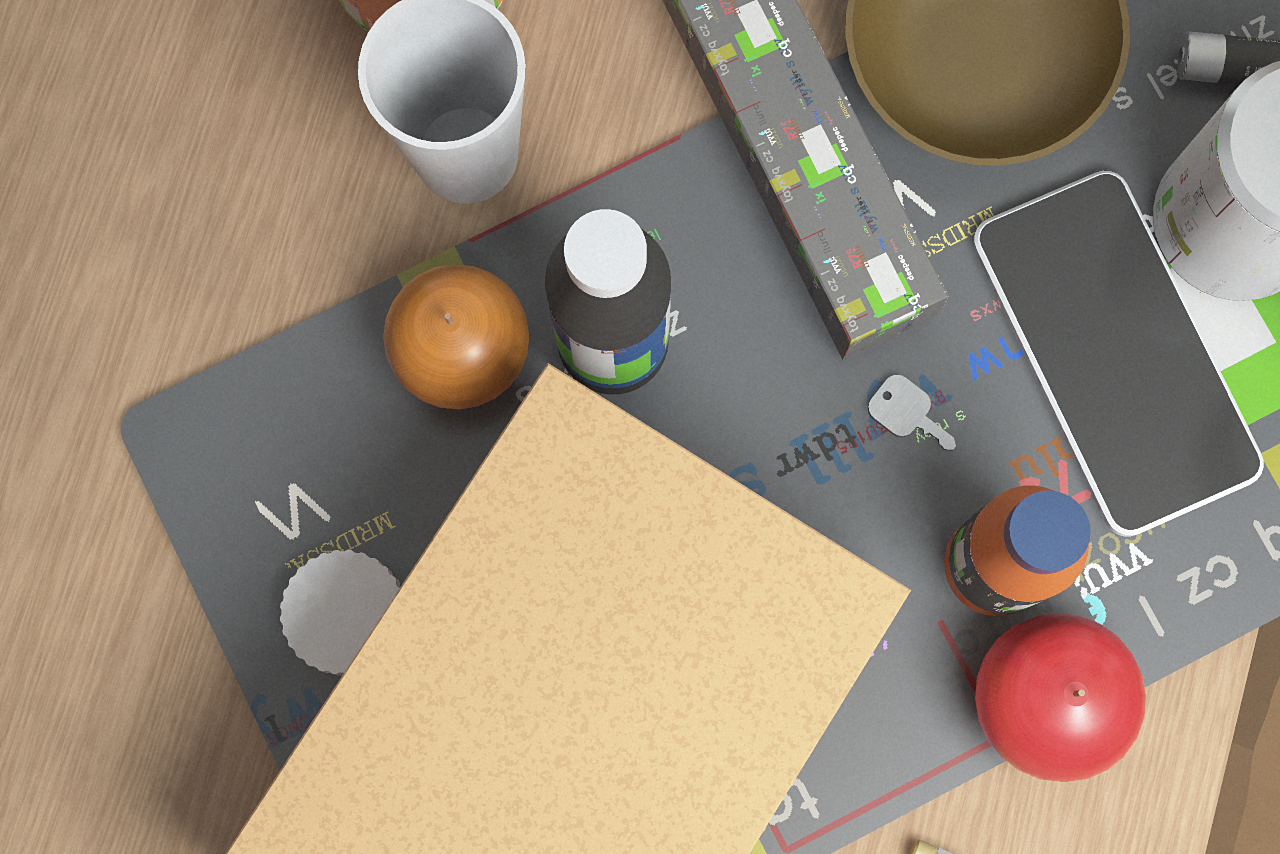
Prompt: From where this photo was taken, how far away is the key at 906,411 in centimeters? No need to be exact. Just the number.
Response: 87

Prompt: Using depth, how far is the cap at 335,607 from the cup at 448,92 in centimeters? No need to be exact. Just the number.
Response: 23

Prompt: camera to the battery at 1224,57 distance pls
Answer in centimeters. No need to be exact. Just the number.
Response: 88

Prompt: What's the distance from my viewpoint to point 410,33 in centimeters? No need to be exact. Just the number.
Response: 82

Prompt: Tell me if the cap at 335,607 is nearer to the camera than 200cm.
Response: yes

Prompt: Report the point-to-point distance between the battery at 1224,57 and the key at 906,411. Answer in centimeters. No need to be exact. Just the number.
Response: 21

Prompt: Please tell me the depth of the cup at 448,92 as seen from the camera. Answer in centimeters. No need to be exact. Just the number.
Response: 88

